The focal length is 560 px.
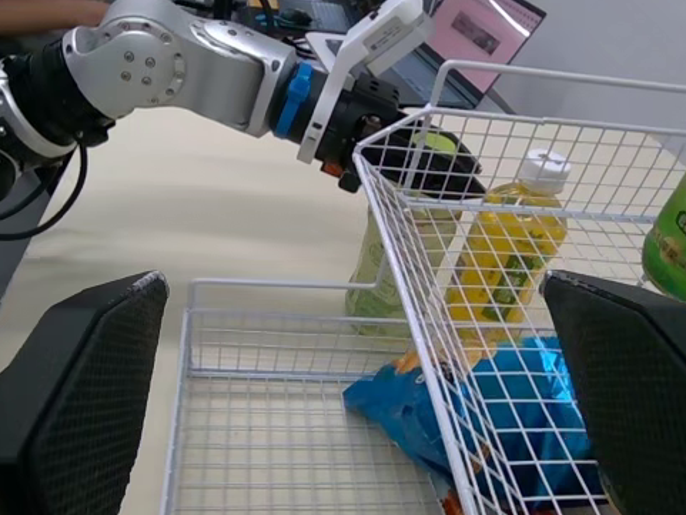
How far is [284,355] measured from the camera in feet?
1.247

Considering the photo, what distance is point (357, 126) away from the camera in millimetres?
327

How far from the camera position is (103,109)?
12.88 inches

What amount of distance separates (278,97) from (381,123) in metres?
0.064

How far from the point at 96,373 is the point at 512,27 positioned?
4.085 feet

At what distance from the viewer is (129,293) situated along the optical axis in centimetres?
8.1

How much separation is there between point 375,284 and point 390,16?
0.535ft

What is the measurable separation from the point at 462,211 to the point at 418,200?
36 mm

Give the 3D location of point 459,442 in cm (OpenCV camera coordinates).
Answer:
(3.1, 4.9, 15.1)

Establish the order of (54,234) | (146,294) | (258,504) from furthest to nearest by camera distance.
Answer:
(54,234) → (258,504) → (146,294)

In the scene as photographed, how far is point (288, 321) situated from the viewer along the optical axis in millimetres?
408

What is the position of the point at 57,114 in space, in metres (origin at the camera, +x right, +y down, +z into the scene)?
(-0.175, -0.087, 0.329)

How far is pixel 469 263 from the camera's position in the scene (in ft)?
1.244

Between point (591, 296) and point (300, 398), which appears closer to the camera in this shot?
point (591, 296)

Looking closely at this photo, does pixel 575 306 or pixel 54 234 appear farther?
pixel 54 234

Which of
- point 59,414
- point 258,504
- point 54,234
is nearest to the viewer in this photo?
point 59,414

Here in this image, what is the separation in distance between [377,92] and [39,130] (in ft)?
0.691

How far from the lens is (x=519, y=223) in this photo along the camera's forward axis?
352 millimetres

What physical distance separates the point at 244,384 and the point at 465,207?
0.177 metres

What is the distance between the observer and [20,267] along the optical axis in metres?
0.400

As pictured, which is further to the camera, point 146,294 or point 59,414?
point 146,294

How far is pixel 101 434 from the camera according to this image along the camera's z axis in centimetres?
7.1

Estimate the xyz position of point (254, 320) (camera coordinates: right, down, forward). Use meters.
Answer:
(-0.064, 0.045, 0.405)
